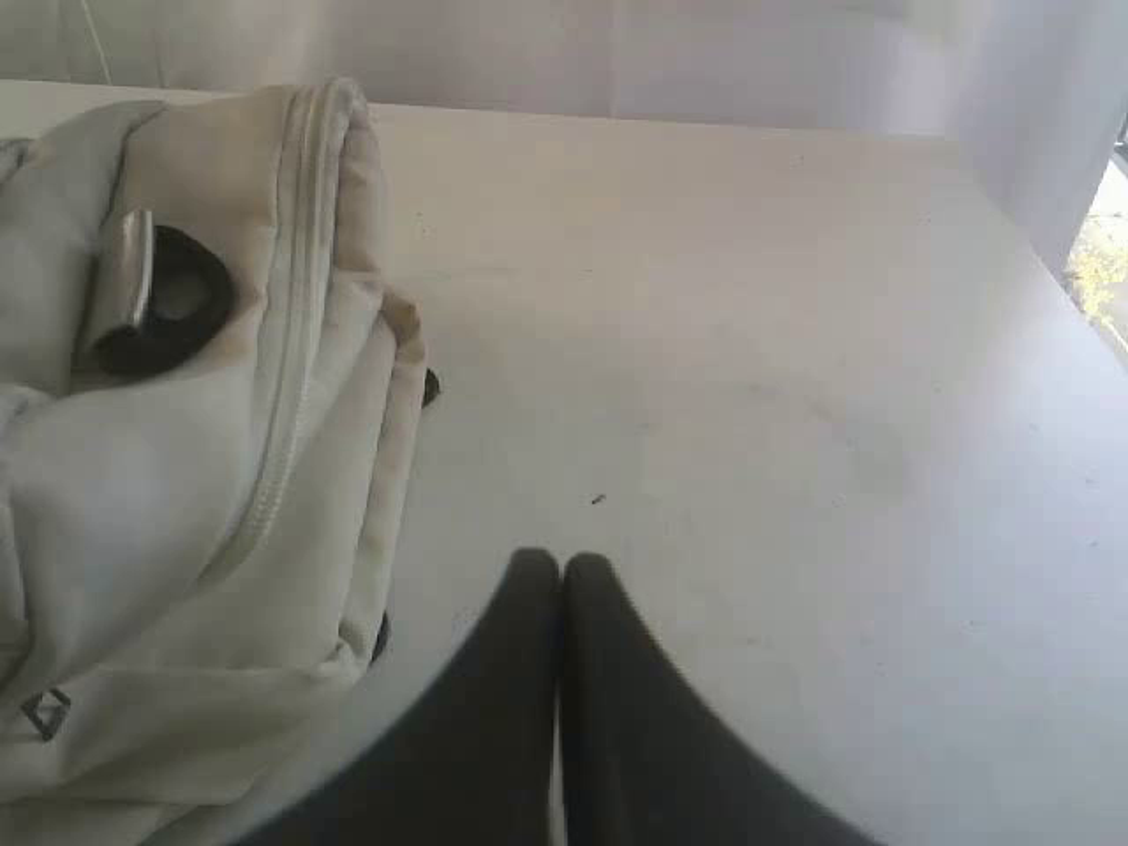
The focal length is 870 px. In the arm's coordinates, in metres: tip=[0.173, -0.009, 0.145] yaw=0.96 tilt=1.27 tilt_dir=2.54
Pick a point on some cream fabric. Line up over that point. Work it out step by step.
Cream fabric: at (201, 512)
Spot straight below the gripper: below the image
Gap right in the image ≈ -0.097 m
Gap up in the image ≈ 0.090 m
Image right, in the arm's axes = (cos(yaw), sin(yaw)) = (cos(0.96), sin(0.96)) = (0.574, 0.819)
Image up, in the arm's axes = (-sin(yaw), cos(yaw)) = (-0.819, 0.574)
Move = gap right * image right + gap up * image up = -0.097 * (0.574, 0.819) + 0.090 * (-0.819, 0.574) = (-0.129, -0.028) m
New position = tip + move = (0.173, -0.009) + (-0.129, -0.028) = (0.044, -0.037) m
Length of the move = sqrt((-0.129)^2 + (-0.028)^2) = 0.132 m
Lined up to begin with (within 0.02 m)? 0.132 >= 0.02, so no
